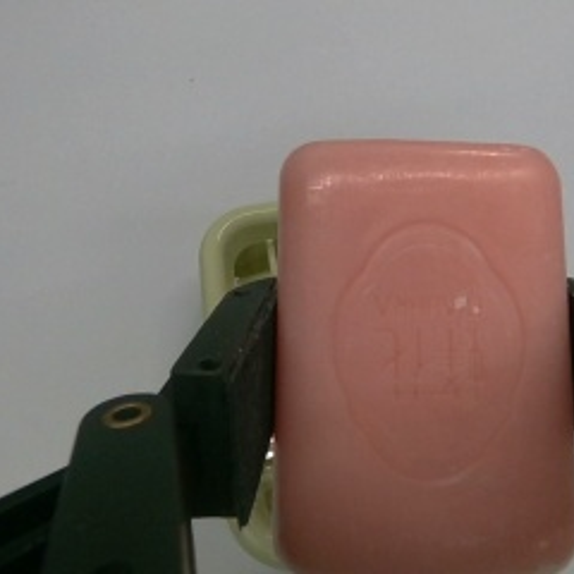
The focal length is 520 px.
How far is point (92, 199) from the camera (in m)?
0.226
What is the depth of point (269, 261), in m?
0.202
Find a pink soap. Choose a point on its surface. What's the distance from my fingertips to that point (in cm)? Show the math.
Where the fingertips would meet: pixel (408, 321), depth ≈ 11.4 cm
Pink soap: pixel (424, 412), depth ≈ 8.1 cm
Ahead = object depth - fingertip depth = 8.1 - 11.4 = -3.3 cm
Right of the fingertips ≈ 0.0 cm
Down from the fingertips ≈ 1.2 cm
Total distance = sqrt(ahead^2 + right^2 + down^2) = sqrt((-3.3)^2 + 0.0^2 + 1.2^2) = 3.5 cm
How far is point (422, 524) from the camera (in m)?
0.078
